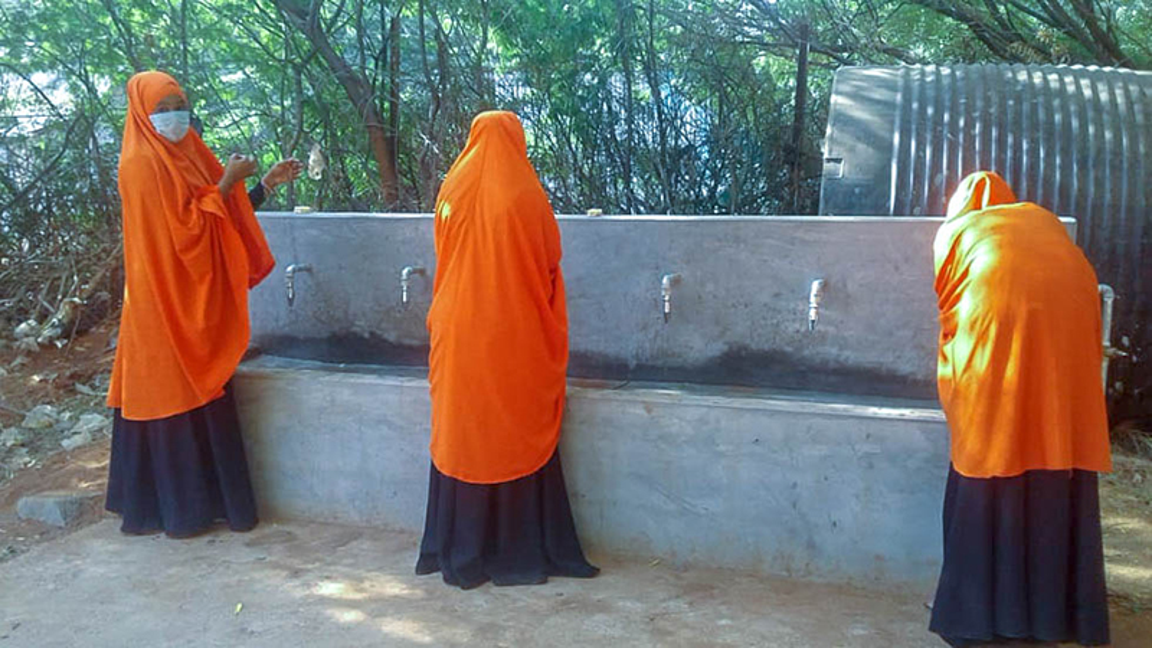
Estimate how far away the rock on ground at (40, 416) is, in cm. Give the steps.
Opposite edges: (23, 418), (59, 417)
Physical size ≈ 20.3 cm
Apparent size = √((59 - 23)² + (418 - 417)²) = 36 px
Focal length ≈ 1000 px
Depth = focal length × physical size / apparent size = 1000 × 20.3 / 36 = 563.9 cm
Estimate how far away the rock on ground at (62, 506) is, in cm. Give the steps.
Opposite edges: (15, 507), (96, 507)
Physical size ≈ 37.3 cm
Apparent size = 96 - 15 = 81 px
Depth = focal length × physical size / apparent size = 1000 × 37.3 / 81 = 460.5 cm
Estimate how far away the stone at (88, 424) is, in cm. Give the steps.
Opposite edges: (73, 426), (108, 426)
Physical size ≈ 19.8 cm
Apparent size = 108 - 73 = 35 px
Depth = focal length × physical size / apparent size = 1000 × 19.8 / 35 = 565.7 cm
